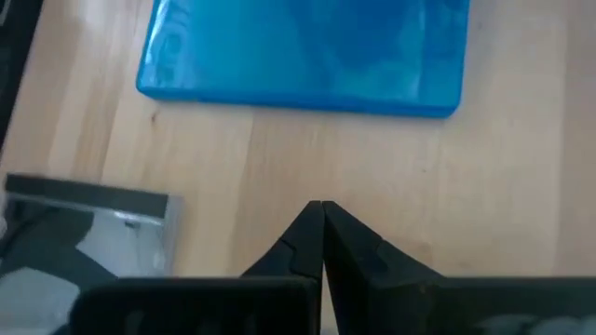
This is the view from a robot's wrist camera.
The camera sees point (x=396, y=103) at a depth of 5 in.
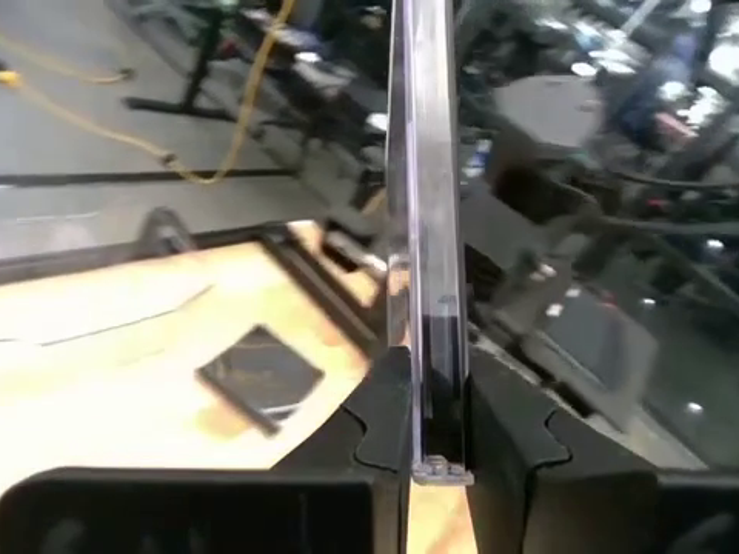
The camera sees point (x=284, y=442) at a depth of 23 in.
